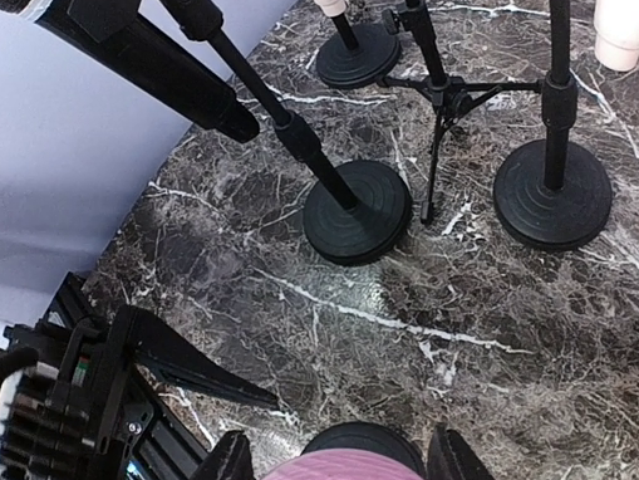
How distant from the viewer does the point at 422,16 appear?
0.957 feet

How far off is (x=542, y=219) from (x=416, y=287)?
0.124 m

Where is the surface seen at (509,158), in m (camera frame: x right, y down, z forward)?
(0.171, -0.073, 0.359)

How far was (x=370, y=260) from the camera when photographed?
391 mm

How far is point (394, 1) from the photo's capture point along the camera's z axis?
0.540 metres

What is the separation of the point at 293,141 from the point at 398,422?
0.773 feet

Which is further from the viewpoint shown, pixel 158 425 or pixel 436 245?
pixel 158 425

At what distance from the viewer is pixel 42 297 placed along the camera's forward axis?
576 mm

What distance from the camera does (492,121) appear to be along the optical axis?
1.311ft

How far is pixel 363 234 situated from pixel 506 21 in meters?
0.324

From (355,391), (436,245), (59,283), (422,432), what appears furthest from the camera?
(59,283)

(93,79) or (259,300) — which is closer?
(259,300)

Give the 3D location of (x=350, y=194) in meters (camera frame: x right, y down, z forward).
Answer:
(0.029, -0.042, 0.392)

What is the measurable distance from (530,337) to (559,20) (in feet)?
0.768

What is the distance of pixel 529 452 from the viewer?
271 mm

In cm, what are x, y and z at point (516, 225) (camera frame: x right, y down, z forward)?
(16.5, -1.2, 33.4)

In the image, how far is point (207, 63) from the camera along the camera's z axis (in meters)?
0.640

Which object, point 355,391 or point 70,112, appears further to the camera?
point 70,112

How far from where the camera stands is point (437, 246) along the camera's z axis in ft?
1.224

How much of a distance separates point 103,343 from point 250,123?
0.167m

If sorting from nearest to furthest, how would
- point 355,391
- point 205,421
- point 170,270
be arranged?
point 355,391 → point 205,421 → point 170,270

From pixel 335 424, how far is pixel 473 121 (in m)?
0.319

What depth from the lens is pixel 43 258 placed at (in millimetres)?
557
